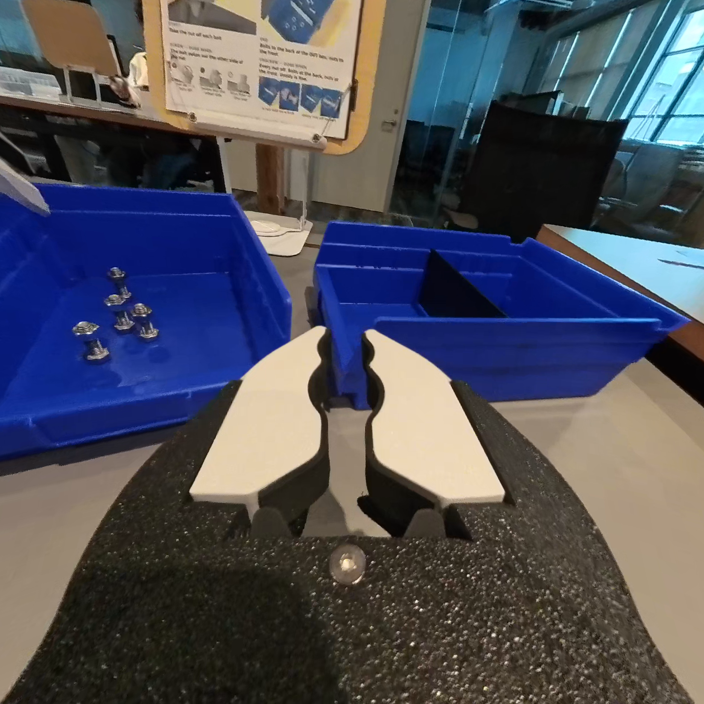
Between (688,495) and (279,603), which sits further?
(688,495)

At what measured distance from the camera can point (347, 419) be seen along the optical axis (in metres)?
0.255

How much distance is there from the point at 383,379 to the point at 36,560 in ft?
0.678

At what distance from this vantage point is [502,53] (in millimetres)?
3363

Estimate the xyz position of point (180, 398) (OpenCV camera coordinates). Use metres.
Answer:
(-0.109, 0.030, 0.191)

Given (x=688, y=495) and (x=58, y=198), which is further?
(x=58, y=198)

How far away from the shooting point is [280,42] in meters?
0.444

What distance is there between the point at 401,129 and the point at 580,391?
384.9 centimetres

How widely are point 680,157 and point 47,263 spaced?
4.556 meters

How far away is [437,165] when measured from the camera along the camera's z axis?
3.575 meters

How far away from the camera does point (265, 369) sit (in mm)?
98

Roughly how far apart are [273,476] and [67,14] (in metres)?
2.336

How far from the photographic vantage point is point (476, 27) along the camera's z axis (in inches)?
114.84

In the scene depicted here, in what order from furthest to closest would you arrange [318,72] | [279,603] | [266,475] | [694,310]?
[318,72]
[694,310]
[266,475]
[279,603]

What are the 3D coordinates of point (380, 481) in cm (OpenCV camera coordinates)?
(0.7, 3.0, 7.1)

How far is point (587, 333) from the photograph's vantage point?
0.798ft

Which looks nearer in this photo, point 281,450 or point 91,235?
point 281,450

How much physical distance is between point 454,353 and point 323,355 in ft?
0.484

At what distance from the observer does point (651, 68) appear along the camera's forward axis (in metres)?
4.043

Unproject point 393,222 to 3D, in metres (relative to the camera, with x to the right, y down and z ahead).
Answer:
(0.469, -1.485, 3.504)

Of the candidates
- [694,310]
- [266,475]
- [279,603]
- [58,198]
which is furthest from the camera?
[694,310]

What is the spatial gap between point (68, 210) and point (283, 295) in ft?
1.041

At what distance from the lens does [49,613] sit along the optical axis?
0.454ft
